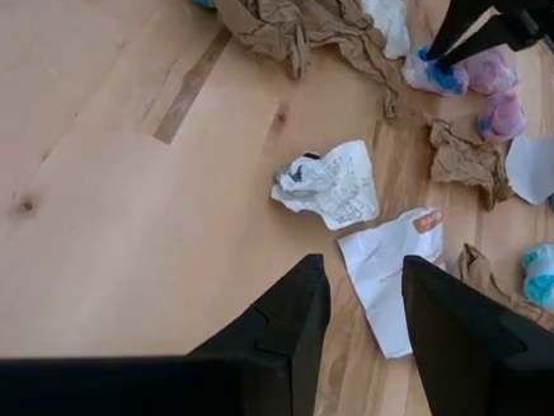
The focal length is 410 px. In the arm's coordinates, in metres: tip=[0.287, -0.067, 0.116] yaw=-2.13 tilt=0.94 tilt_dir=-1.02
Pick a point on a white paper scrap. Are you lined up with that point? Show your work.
White paper scrap: at (323, 186)
Where the gripper would land, going straight down: (223, 337)
Error right in the picture ≈ 0.044 m
Error up in the picture ≈ 0.086 m
Picture right, in the arm's axes = (cos(yaw), sin(yaw)) = (cos(-2.13), sin(-2.13)) = (-0.531, -0.848)
Picture up, in the arm's axes = (-sin(yaw), cos(yaw)) = (0.848, -0.531)
Move = error right × picture right + error up × picture up = 0.044 × (-0.531, -0.848) + 0.086 × (0.848, -0.531) = (0.050, -0.083) m
Target = tip + move = (0.287, -0.067) + (0.050, -0.083) = (0.337, -0.150) m
Length of the move = √(0.050² + (-0.083)²) = 0.097 m
Lined up (within 0.02 m)? 0.097 ≥ 0.02, so no
